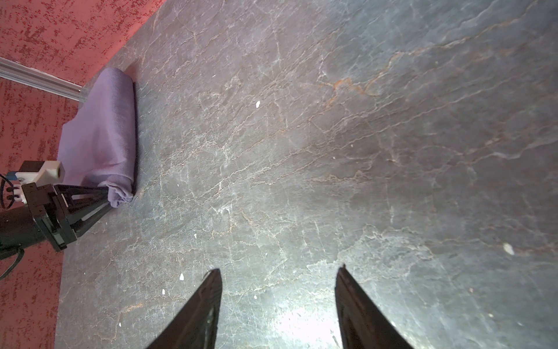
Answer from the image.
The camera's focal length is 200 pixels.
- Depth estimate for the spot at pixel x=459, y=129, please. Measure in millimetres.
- About 140 mm from the camera.
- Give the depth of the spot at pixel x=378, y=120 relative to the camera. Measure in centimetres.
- 16.8 cm or so.
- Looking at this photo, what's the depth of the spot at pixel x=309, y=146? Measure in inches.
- About 7.8 in from the camera.
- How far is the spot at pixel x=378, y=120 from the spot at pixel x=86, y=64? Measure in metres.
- approx 0.780 m
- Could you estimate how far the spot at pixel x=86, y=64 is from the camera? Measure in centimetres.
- Roughly 55.9 cm.
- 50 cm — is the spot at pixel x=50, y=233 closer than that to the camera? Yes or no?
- yes
